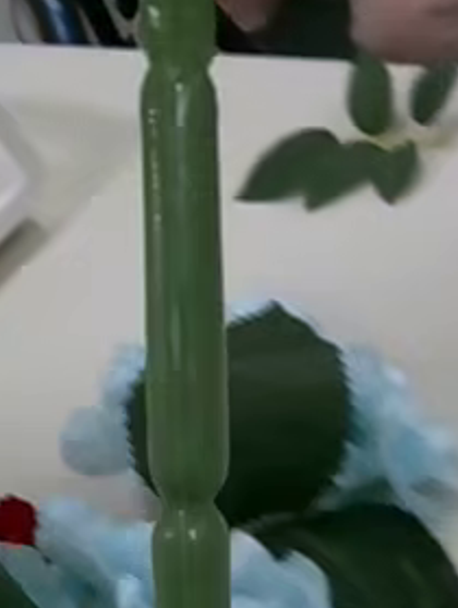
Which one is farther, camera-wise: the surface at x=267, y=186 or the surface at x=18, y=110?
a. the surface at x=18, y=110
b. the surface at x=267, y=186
a
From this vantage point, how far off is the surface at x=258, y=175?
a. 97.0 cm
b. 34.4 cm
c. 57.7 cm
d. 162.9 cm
c
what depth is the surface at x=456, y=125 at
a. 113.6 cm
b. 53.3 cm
b
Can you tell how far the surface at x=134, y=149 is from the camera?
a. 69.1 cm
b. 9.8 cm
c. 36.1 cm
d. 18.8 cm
a
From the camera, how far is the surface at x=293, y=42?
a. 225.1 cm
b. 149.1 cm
b
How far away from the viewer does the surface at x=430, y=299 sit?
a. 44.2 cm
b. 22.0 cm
a
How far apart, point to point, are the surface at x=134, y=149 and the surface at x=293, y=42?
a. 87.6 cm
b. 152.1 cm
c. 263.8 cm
a
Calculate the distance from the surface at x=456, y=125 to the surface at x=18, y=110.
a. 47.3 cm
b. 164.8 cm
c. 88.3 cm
a
